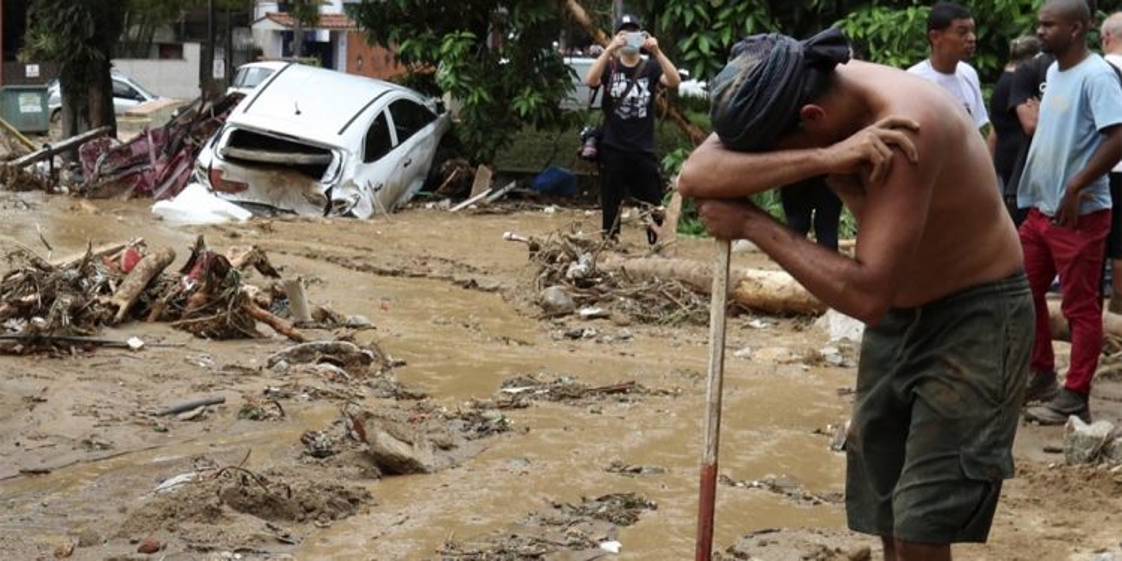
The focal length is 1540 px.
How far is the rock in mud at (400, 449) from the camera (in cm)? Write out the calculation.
Edges: (365, 433), (436, 467)
Real span ≈ 31.0 cm
Apparent span = √((436 − 365)² + (467 − 433)²) = 79 px
Distance = focal length × real span / apparent span = 1540 × 31.0 / 79 = 604.3 cm
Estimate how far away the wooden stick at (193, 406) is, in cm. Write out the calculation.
Edges: (152, 415), (225, 397)
Real span ≈ 34.1 cm
Apparent span = √((225 − 152)² + (415 − 397)²) = 75 px
Distance = focal length × real span / apparent span = 1540 × 34.1 / 75 = 700.2 cm
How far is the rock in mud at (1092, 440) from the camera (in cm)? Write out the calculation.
Edges: (1063, 440), (1120, 440)
Real span ≈ 23.0 cm
Apparent span = 1120 − 1063 = 57 px
Distance = focal length × real span / apparent span = 1540 × 23.0 / 57 = 621.4 cm
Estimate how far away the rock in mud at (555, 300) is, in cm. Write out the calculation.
Edges: (539, 303), (575, 303)
Real span ≈ 23.9 cm
Apparent span = 575 − 539 = 36 px
Distance = focal length × real span / apparent span = 1540 × 23.9 / 36 = 1022.4 cm
